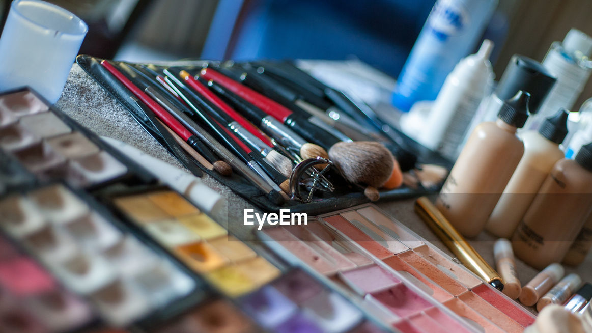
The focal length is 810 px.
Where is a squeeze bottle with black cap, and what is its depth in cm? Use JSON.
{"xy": [483, 169], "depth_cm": 50.7}
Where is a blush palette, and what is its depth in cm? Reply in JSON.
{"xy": [409, 287], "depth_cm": 43.9}
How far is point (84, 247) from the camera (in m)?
0.347
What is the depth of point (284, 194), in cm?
46.2
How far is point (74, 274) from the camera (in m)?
0.336
